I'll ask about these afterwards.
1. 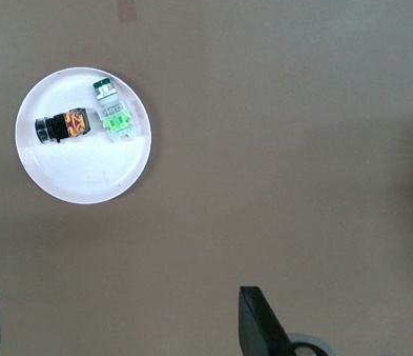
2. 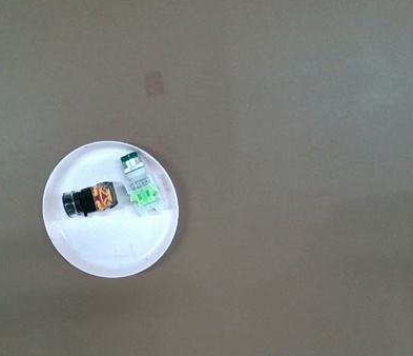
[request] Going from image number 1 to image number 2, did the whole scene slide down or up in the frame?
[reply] down
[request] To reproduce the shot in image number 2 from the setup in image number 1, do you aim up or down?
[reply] up
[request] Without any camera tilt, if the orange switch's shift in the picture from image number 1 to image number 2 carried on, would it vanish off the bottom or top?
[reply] bottom
